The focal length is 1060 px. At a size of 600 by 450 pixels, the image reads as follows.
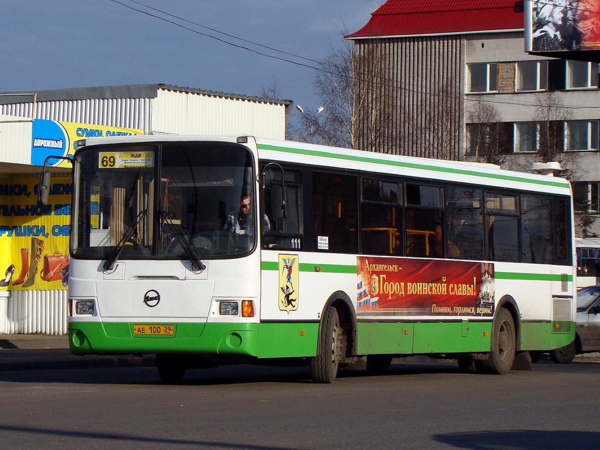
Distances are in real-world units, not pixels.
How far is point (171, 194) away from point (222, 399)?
2548 mm

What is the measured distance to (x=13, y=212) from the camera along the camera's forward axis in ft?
76.5

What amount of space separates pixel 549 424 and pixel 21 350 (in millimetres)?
12931

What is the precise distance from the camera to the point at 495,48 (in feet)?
182

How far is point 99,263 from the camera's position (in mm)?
12555

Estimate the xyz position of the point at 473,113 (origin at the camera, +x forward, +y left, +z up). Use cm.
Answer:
(5491, -898, 576)

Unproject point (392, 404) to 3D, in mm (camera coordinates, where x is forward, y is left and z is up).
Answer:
(11062, -964, -1871)

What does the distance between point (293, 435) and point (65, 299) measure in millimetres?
16043

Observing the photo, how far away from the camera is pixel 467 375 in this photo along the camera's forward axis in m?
16.6

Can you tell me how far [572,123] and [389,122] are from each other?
9890mm

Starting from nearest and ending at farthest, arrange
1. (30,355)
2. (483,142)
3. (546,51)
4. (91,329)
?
(91,329), (30,355), (546,51), (483,142)

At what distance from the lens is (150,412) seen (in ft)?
32.5

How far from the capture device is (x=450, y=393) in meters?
12.6

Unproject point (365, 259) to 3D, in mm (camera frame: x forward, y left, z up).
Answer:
(13969, -870, -460)

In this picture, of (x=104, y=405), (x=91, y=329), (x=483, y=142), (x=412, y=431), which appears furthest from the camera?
(x=483, y=142)

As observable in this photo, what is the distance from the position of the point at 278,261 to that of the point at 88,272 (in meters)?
2.28

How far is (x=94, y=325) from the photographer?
41.1ft

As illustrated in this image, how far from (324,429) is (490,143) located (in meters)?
46.0

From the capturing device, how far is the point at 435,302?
15.2 m

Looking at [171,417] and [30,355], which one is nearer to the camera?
[171,417]

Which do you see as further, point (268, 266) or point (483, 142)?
point (483, 142)

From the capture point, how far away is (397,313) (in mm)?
14477
